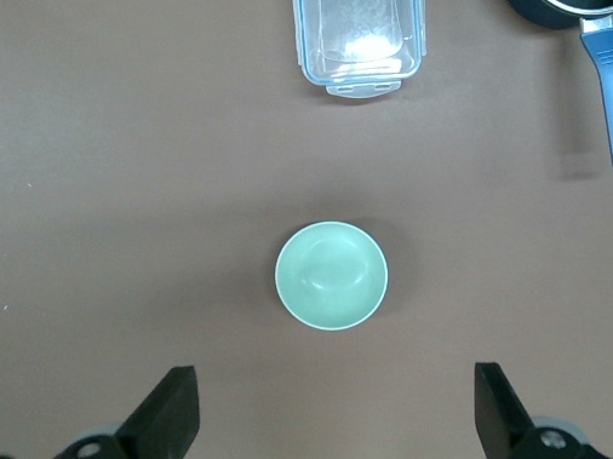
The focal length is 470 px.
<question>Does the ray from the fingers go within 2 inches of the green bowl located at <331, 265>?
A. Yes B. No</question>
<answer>B</answer>
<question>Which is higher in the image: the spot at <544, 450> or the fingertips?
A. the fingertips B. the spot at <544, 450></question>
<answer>A</answer>
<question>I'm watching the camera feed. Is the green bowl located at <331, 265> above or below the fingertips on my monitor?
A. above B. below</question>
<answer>A</answer>
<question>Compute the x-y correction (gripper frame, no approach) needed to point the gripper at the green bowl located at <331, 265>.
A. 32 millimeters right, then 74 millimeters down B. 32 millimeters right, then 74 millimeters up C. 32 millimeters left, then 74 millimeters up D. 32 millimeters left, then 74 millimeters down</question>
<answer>D</answer>
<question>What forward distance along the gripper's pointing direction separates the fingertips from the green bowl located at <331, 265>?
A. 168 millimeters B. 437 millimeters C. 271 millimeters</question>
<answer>B</answer>
